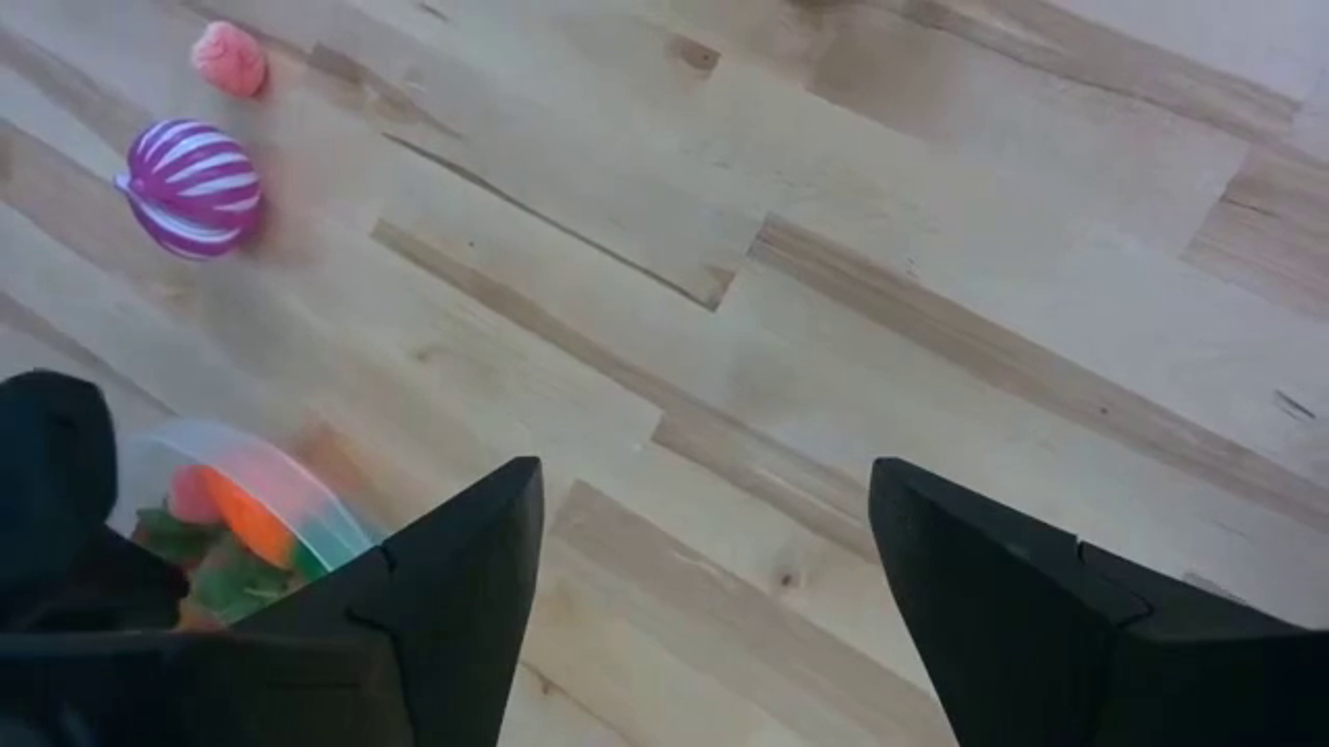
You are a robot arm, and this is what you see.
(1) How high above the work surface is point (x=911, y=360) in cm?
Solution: 0.0 centimetres
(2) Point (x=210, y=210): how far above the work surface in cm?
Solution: 3.4 centimetres
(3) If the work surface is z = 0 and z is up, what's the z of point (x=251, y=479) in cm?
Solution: 4.6 centimetres
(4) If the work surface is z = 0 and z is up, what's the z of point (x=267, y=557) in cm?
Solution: 3.9 centimetres
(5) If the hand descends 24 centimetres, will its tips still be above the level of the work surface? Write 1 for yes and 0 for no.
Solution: 0
